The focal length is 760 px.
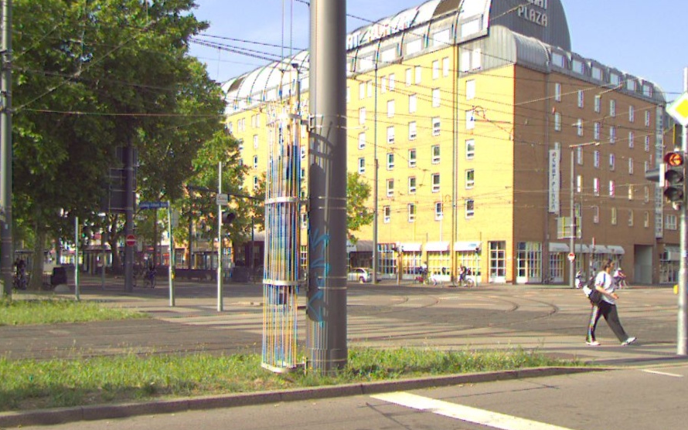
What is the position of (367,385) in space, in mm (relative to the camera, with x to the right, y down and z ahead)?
(238, 1749, 8097)

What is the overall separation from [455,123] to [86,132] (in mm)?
47968

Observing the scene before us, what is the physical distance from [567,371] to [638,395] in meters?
1.46

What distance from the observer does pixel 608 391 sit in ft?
27.7

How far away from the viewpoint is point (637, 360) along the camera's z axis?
10939 millimetres

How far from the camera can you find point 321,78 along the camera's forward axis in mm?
8867

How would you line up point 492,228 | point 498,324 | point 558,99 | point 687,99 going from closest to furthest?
1. point 687,99
2. point 498,324
3. point 492,228
4. point 558,99

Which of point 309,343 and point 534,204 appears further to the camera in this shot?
point 534,204

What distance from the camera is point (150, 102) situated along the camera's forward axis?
126 ft

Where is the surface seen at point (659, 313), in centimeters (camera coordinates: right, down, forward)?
(957, 292, 2436)

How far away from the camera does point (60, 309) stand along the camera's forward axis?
19730 mm

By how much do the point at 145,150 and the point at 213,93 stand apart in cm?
918

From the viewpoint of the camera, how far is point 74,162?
39.8m

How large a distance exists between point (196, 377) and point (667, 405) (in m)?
4.77

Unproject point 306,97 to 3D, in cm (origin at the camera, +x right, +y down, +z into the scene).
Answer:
(-46, -132, 903)

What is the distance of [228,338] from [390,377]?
697 cm

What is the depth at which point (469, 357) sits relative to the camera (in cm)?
1006

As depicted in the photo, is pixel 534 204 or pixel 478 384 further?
pixel 534 204

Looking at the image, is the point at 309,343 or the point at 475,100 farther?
the point at 475,100

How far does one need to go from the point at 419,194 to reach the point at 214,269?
1113 inches

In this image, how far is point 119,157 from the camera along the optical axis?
4043 cm

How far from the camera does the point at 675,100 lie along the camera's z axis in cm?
1336

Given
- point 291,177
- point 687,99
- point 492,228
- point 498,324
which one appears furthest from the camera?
point 492,228
